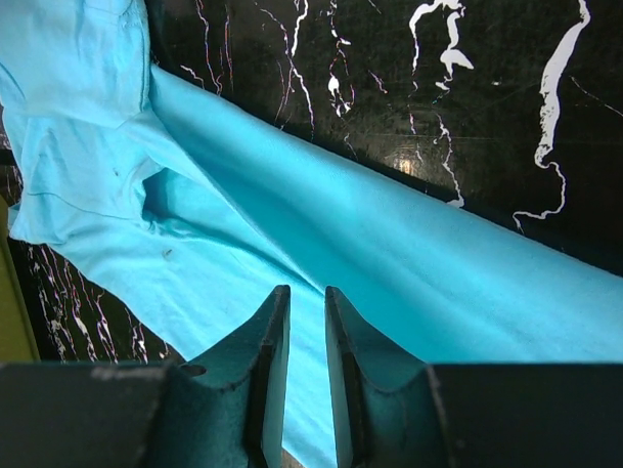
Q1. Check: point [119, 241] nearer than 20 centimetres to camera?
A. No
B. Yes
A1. A

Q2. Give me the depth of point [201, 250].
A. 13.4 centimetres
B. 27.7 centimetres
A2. B

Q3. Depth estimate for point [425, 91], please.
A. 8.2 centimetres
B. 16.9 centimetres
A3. B

